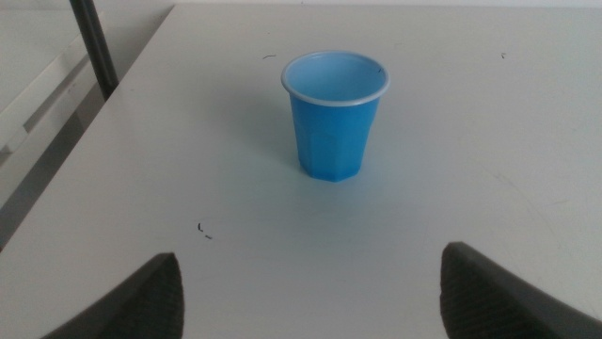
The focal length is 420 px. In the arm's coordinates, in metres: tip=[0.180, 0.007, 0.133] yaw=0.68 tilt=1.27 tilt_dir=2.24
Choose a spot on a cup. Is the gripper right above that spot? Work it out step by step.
Cup: pixel (335, 112)
Where the gripper would land: below the image
Offset right in the image ≈ 0.020 m
Offset up in the image ≈ 0.157 m
Image right, in the arm's axes = (cos(yaw), sin(yaw)) = (cos(0.68), sin(0.68)) = (0.778, 0.629)
Image up, in the arm's axes = (-sin(yaw), cos(yaw)) = (-0.629, 0.778)
Move = offset right · image right + offset up · image up = 0.020 · (0.778, 0.629) + 0.157 · (-0.629, 0.778) = (-0.083, 0.135) m
Goal = tip + move = (0.180, 0.007) + (-0.083, 0.135) = (0.097, 0.142) m
Distance to move = √((-0.083)² + 0.135²) = 0.158 m
Lined up (within 0.02 m)? 0.158 ≥ 0.02, so no
